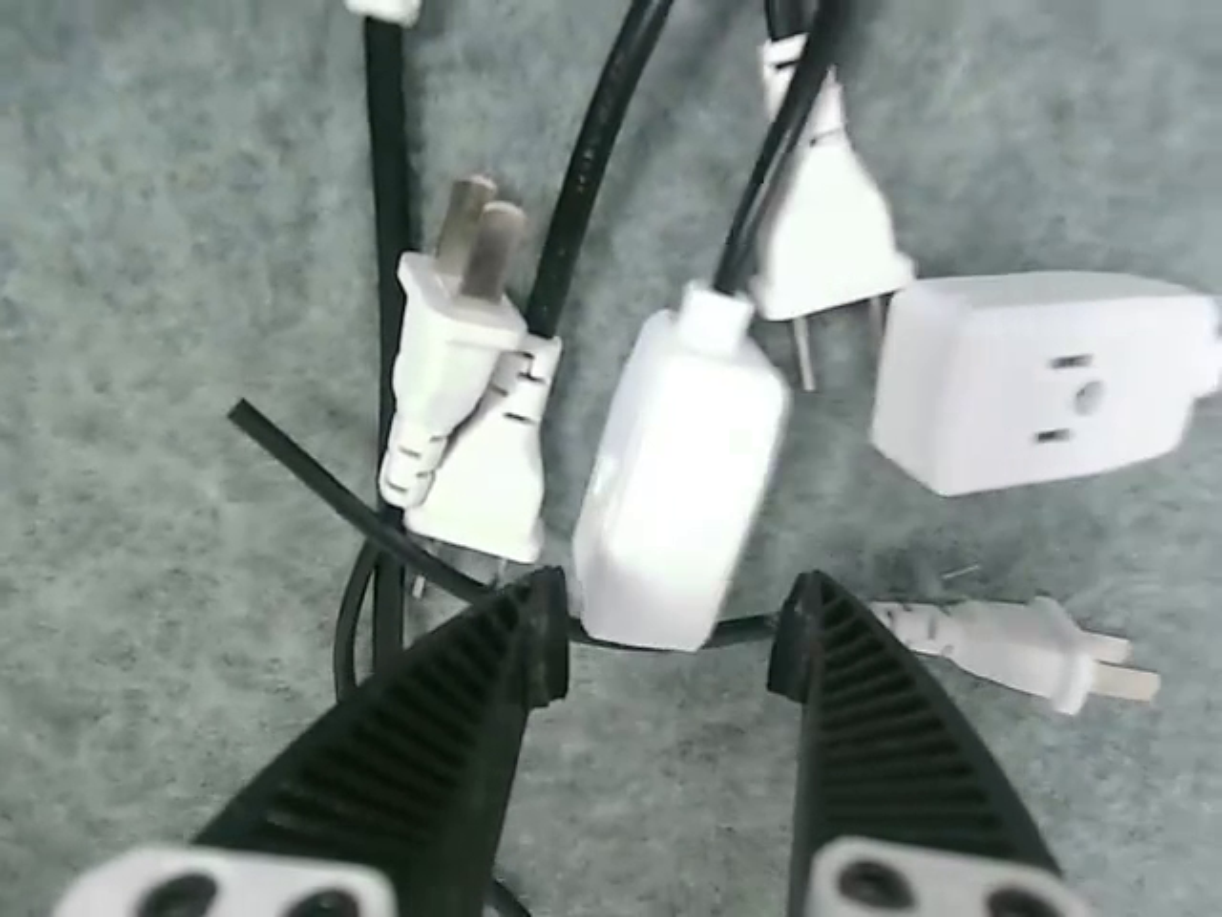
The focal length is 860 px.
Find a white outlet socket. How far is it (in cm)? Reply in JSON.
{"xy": [1032, 373], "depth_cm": 12.8}
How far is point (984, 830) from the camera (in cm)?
8.3
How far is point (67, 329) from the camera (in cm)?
13.7
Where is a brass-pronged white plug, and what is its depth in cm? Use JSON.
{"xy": [463, 392], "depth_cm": 13.2}
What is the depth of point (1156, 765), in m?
0.204
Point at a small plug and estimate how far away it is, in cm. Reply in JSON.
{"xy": [1011, 652], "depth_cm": 17.3}
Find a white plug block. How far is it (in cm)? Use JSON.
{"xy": [678, 469], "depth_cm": 13.0}
